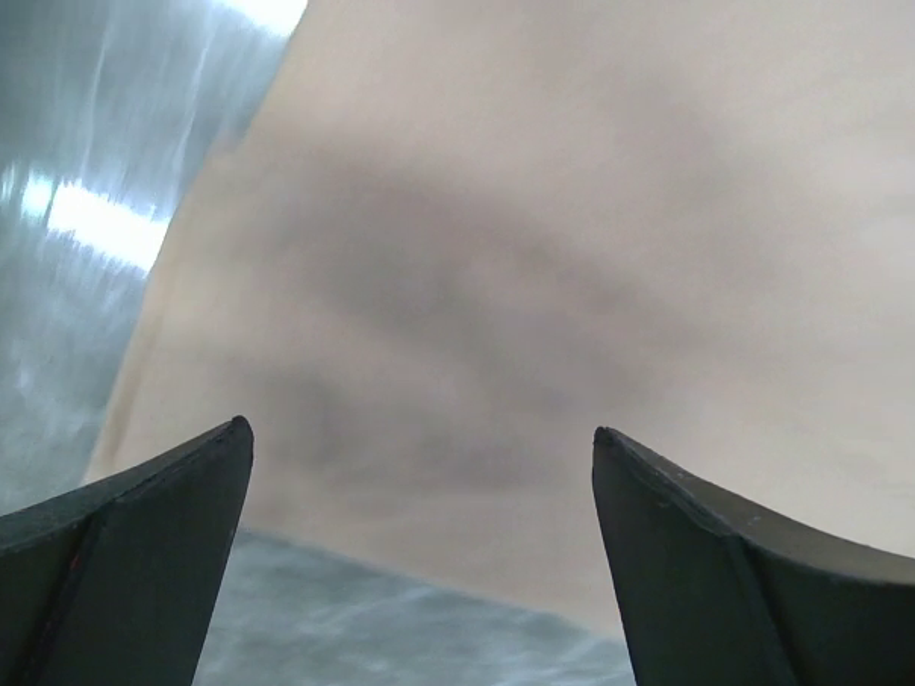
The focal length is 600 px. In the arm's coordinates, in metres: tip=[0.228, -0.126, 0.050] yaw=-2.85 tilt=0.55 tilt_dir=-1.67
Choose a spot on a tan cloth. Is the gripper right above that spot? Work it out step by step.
Tan cloth: at (500, 227)
Going straight down, the gripper lands at: (391, 367)
Offset right in the picture ≈ 0.035 m
Offset up in the picture ≈ 0.044 m
Picture right, in the arm's axes = (cos(yaw), sin(yaw)) = (cos(-2.85), sin(-2.85)) = (-0.958, -0.287)
Picture up, in the arm's axes = (-sin(yaw), cos(yaw)) = (0.287, -0.958)
Move = offset right · picture right + offset up · picture up = 0.035 · (-0.958, -0.287) + 0.044 · (0.287, -0.958) = (-0.021, -0.052) m
Goal = tip + move = (0.228, -0.126) + (-0.021, -0.052) = (0.207, -0.178) m
Distance to move = √((-0.021)² + (-0.052)²) = 0.056 m
Lined up (within 0.02 m)? 0.056 ≥ 0.02, so no
